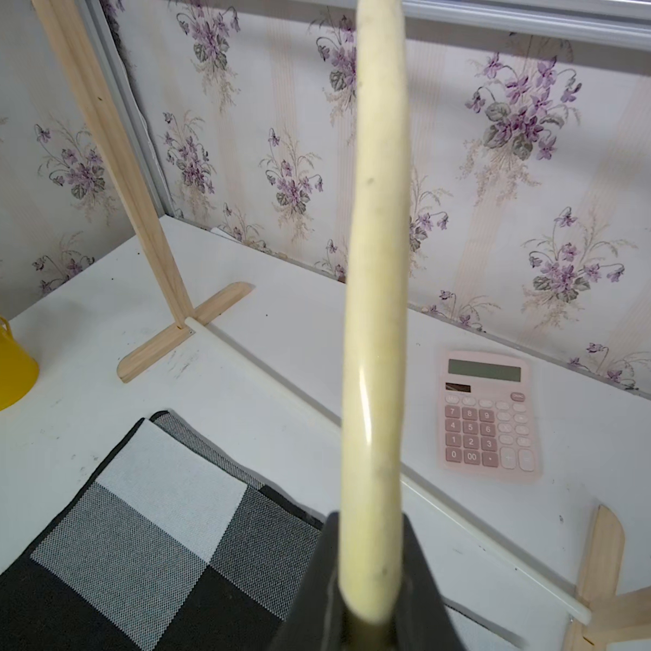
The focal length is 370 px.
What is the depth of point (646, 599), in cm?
27.3
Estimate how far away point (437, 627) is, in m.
0.061
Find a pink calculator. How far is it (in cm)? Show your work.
Location: (485, 435)
Endpoints: (487, 477), (494, 353)
Apparent size = √((494 − 487)² + (477 − 353)²) = 124 px
True size ≈ 15.2 cm
Depth = focal length × true size / apparent size = 370 × 15.2 / 124 = 45.4 cm
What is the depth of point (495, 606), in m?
0.355
